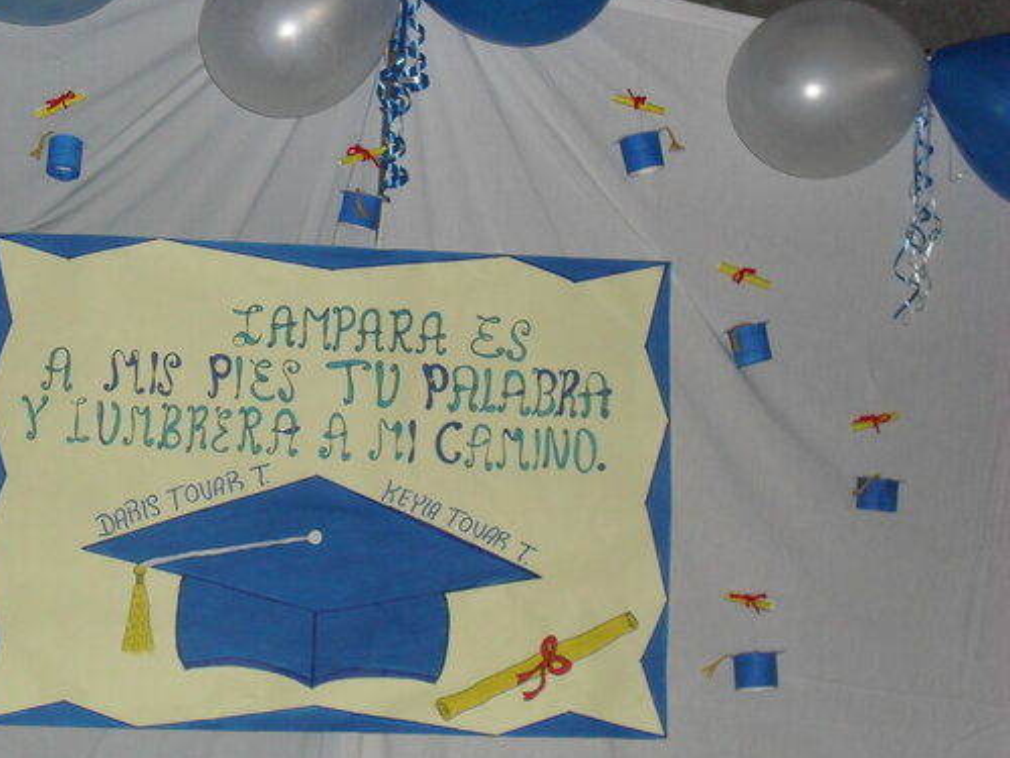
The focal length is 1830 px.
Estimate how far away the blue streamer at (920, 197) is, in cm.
196.0
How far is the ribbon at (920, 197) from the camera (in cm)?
196.0
